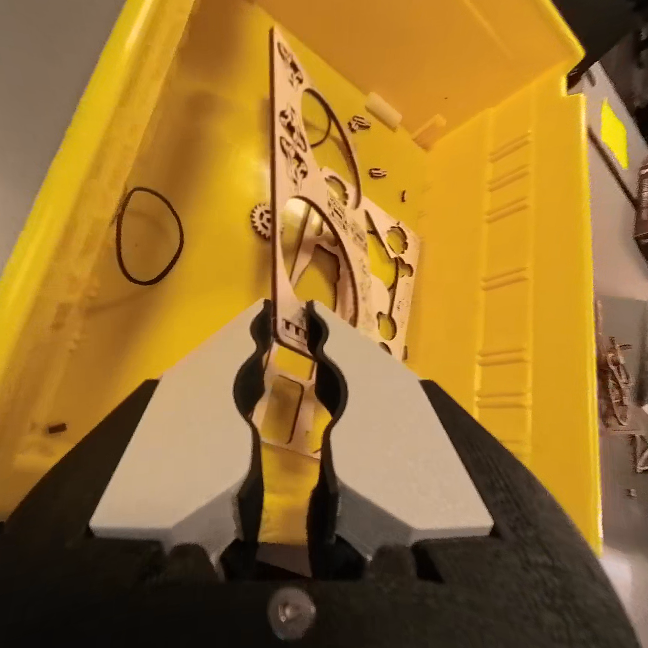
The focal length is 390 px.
### How far is pixel [107, 470] from me, looking through this camera?
Options: 2.2 centimetres | 6.9 centimetres | 3.9 centimetres | 12.1 centimetres
6.9 centimetres

### What's the depth to pixel [459, 500]?
Options: 25.8 centimetres | 13.3 centimetres | 6.9 centimetres | 50.0 centimetres
6.9 centimetres

### Tell me: pixel [89, 508] or pixel [419, 35], which is nearer the camera?
Options: pixel [89, 508] | pixel [419, 35]
pixel [89, 508]

### Ranking pixel [386, 370] and pixel [379, 167] by distance from the camera, which comes out farther?
Options: pixel [379, 167] | pixel [386, 370]
pixel [379, 167]

